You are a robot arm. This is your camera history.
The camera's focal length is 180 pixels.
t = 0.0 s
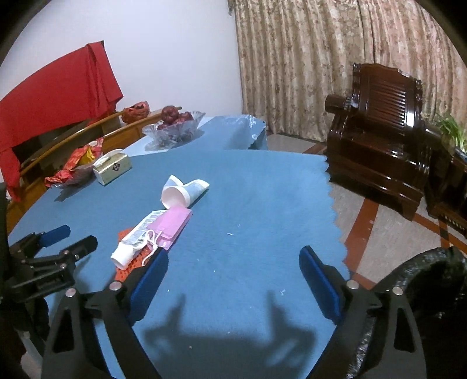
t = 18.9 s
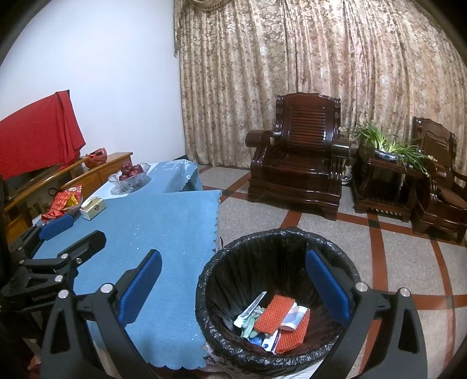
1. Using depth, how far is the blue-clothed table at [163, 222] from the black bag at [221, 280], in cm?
Just about 31.6 centimeters.
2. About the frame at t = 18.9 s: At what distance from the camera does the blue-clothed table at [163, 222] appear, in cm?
I'd estimate 59.0 centimeters.
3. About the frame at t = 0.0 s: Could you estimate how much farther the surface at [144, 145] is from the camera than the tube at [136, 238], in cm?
It's 50.3 centimeters deeper.
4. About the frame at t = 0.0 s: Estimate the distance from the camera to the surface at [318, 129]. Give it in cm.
Roughly 182.9 centimeters from the viewpoint.
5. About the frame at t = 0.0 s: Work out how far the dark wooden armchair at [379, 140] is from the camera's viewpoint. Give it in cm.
About 96.1 centimeters from the camera.
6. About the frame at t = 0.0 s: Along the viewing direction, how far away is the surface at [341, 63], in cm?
It's about 115.4 centimeters away.
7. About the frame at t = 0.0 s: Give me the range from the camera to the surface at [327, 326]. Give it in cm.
About 12.9 centimeters from the camera.
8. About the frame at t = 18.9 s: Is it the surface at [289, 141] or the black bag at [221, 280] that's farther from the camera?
That's the surface at [289, 141].
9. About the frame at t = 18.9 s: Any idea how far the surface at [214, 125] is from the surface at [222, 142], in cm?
28.1 centimeters or so.
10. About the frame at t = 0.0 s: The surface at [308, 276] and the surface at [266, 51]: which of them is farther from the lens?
That's the surface at [266, 51].
